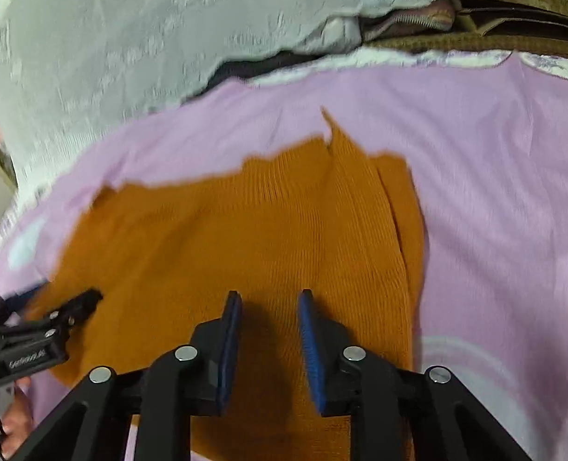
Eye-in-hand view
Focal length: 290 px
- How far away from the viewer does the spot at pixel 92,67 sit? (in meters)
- approximately 0.477 meters
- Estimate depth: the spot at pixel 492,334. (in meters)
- approximately 0.089 meters
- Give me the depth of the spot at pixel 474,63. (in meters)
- approximately 0.201 meters
